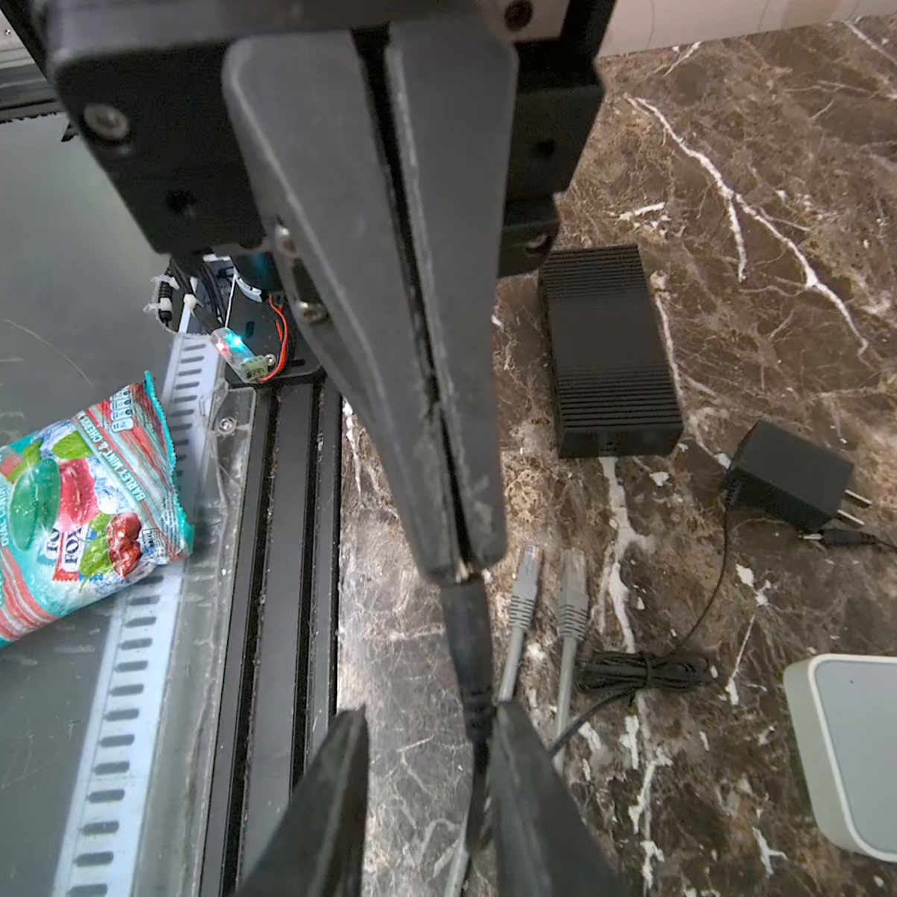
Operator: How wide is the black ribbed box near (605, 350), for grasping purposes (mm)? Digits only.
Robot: 71
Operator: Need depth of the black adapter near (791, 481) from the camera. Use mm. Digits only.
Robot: 258
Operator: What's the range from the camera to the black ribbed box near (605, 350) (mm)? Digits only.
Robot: 309
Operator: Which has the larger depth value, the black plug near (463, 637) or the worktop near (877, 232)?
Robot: worktop
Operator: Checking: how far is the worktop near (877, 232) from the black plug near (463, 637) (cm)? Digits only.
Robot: 46.0
